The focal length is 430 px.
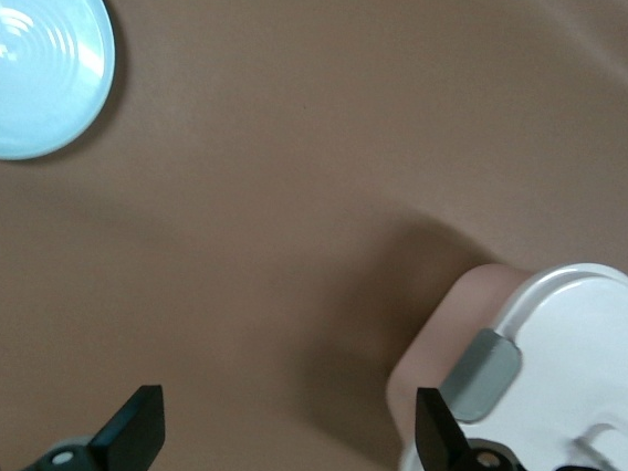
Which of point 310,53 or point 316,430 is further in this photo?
point 316,430

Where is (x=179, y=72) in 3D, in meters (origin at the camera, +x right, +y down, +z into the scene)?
(-0.121, -0.147, 0.390)

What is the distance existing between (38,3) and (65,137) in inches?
4.36

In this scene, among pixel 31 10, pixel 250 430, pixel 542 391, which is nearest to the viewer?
pixel 542 391

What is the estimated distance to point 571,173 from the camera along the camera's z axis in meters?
0.446

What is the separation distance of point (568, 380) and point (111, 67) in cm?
43.9

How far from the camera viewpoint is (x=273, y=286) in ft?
1.395

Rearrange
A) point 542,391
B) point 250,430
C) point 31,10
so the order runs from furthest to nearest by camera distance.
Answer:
point 250,430 > point 31,10 > point 542,391

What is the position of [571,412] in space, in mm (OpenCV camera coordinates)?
(188, 130, 305)

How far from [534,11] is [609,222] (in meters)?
0.233

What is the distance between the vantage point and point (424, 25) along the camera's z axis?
0.410m

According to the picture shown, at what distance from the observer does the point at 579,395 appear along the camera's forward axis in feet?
0.998

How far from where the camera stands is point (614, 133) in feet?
1.464

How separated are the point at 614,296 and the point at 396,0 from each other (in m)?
0.314

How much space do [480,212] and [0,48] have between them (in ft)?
1.516

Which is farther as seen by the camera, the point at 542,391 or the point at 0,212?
the point at 0,212

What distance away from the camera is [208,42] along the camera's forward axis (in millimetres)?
390

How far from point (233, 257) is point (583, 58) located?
1.321 feet

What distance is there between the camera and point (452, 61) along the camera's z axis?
418 mm

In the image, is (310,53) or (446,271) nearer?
(310,53)

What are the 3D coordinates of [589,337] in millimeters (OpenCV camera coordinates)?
(196, 73, 299)

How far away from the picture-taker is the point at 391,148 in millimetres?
421

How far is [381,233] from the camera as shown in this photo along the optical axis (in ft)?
1.415
